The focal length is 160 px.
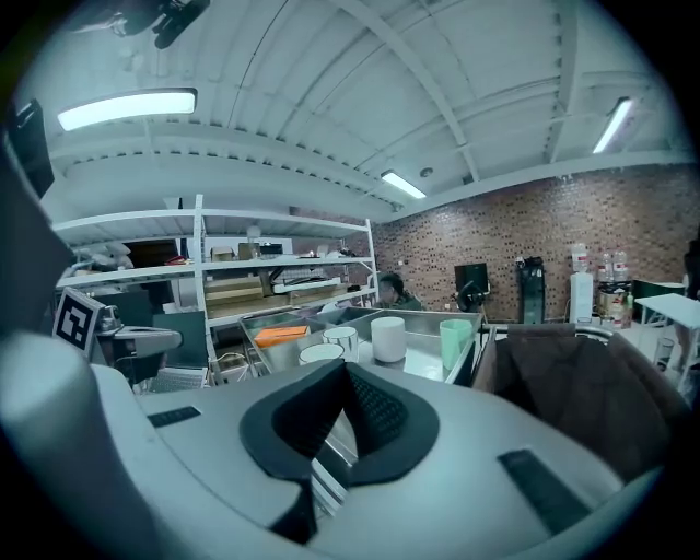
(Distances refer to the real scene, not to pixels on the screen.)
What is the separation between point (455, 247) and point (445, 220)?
57.2 cm

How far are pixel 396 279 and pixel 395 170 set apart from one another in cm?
209.4

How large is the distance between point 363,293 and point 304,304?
2.583 feet

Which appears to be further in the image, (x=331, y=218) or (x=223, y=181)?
(x=331, y=218)

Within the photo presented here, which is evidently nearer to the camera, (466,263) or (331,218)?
(466,263)

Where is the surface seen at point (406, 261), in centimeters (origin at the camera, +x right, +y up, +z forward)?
(130.2, 35.7, 353.2)

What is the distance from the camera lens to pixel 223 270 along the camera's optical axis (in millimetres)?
1246

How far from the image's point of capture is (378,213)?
3.387 metres

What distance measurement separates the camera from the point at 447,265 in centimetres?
291.2

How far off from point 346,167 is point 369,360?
8.340 feet

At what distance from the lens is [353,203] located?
2919mm

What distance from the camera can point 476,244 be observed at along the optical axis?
2.502m

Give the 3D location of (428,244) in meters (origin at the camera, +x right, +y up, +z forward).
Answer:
(1.652, 0.689, 3.152)

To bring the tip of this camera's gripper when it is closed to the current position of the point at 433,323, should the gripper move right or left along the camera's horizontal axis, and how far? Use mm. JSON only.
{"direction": "right", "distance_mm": 273}

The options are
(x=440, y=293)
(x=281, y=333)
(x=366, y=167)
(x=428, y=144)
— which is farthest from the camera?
(x=440, y=293)

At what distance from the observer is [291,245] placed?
21.410ft

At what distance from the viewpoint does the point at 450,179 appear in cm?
259.7

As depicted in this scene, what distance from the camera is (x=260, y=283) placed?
1.267 metres

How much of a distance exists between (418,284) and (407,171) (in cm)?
222.9

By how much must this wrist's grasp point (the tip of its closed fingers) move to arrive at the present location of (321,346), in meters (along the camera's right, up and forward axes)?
(-0.043, -0.076, 0.191)

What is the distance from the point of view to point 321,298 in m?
1.613

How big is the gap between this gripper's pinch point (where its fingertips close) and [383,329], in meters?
0.290

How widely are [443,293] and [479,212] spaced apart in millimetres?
1674

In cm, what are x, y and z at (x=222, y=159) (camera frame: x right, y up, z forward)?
(-151.0, 143.9, 144.8)

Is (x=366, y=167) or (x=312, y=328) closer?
(x=312, y=328)

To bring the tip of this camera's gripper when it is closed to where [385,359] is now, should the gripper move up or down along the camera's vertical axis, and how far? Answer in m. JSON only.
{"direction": "down", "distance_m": 0.146}

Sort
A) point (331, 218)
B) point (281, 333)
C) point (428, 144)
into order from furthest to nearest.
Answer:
point (331, 218)
point (428, 144)
point (281, 333)
